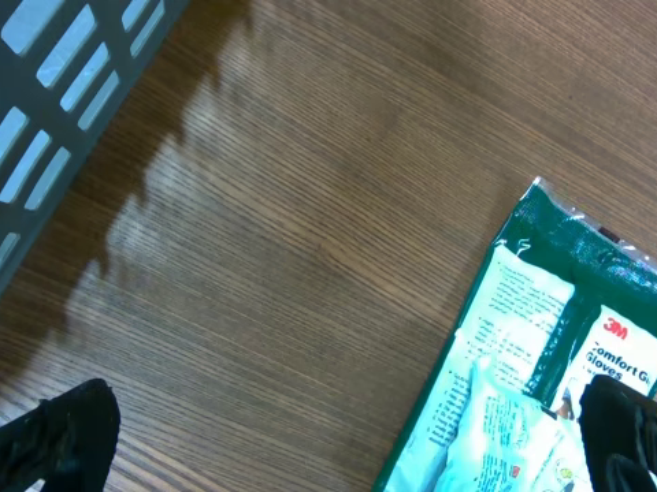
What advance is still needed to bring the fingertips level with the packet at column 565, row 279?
Approximately 15.3 cm
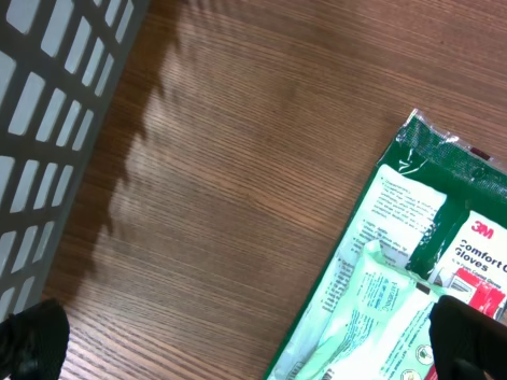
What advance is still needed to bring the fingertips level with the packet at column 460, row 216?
Approximately 14.9 cm
